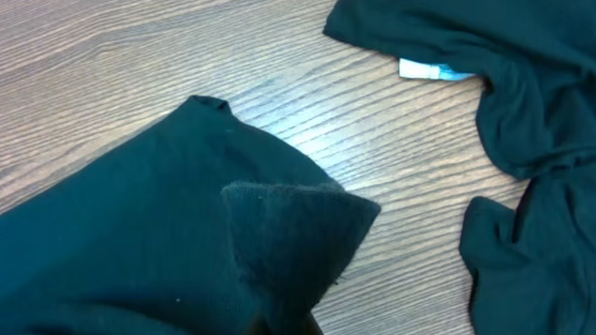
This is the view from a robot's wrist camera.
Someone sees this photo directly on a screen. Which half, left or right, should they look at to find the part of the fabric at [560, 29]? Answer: right
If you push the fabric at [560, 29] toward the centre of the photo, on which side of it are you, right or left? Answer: right
